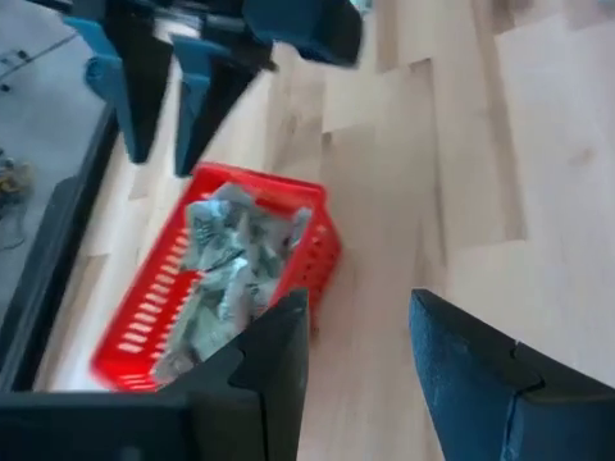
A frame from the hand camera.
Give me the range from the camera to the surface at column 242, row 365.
The camera is 6.6 centimetres from the surface at column 242, row 365.
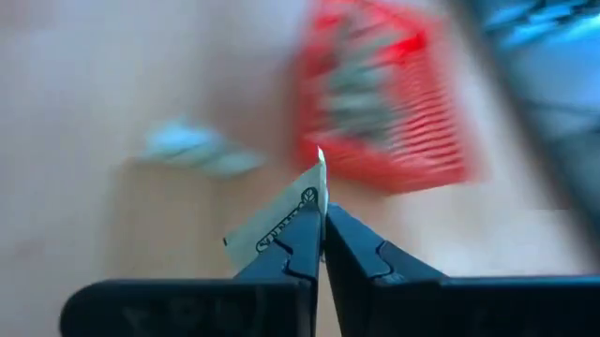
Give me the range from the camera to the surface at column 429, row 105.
The camera is 22.8 centimetres from the surface at column 429, row 105.
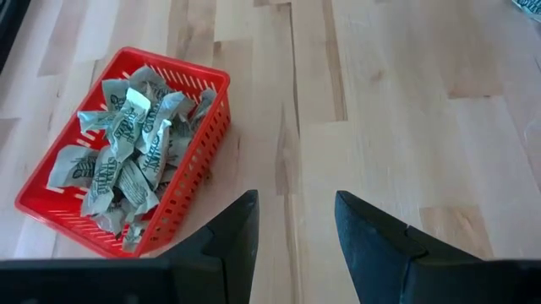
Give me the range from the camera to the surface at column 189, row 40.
The camera is 30.5 centimetres from the surface at column 189, row 40.
